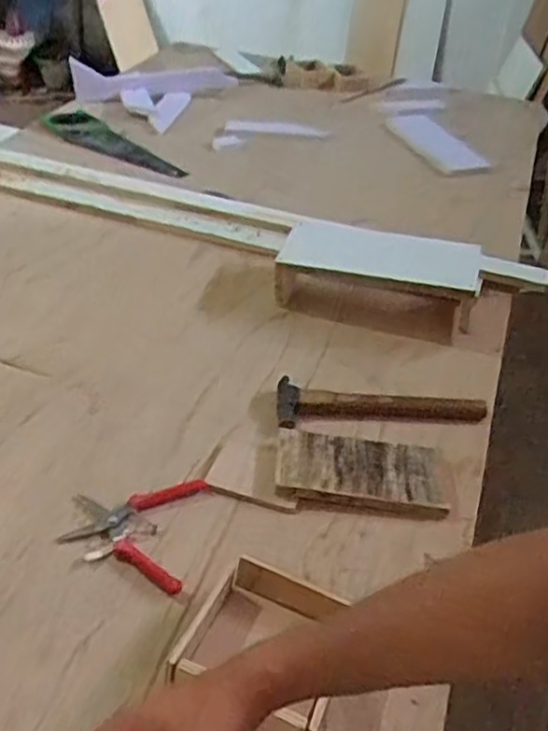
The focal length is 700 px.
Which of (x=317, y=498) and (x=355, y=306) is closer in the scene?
(x=317, y=498)

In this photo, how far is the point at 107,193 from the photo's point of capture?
150.2cm

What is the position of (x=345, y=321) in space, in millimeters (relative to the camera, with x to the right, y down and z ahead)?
(127, -77, 1230)

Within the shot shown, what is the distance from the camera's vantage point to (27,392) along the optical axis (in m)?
1.046

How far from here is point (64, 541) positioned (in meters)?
0.826

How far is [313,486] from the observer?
2.883 ft

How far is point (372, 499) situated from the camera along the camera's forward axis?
0.869 m

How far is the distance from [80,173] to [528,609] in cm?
137.3

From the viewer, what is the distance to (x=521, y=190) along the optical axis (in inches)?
65.22

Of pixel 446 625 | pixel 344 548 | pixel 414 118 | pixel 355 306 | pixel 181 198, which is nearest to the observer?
pixel 446 625

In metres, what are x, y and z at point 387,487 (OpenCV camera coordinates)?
(0.145, 0.155, 0.885)

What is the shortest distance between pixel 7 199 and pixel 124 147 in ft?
1.143

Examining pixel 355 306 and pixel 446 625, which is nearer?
pixel 446 625

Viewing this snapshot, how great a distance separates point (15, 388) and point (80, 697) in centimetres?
50.2

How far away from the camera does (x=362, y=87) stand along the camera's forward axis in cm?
210.0

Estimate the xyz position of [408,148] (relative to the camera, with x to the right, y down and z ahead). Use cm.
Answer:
(36.7, -59.1, 191.0)

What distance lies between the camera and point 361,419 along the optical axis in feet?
3.274

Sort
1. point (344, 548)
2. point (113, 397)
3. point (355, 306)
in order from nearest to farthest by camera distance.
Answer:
1. point (344, 548)
2. point (113, 397)
3. point (355, 306)

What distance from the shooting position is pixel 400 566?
826mm

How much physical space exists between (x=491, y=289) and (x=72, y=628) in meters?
0.901

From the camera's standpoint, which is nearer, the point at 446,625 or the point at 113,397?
the point at 446,625

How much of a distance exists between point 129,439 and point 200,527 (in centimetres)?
20.8

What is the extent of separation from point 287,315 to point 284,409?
0.795ft
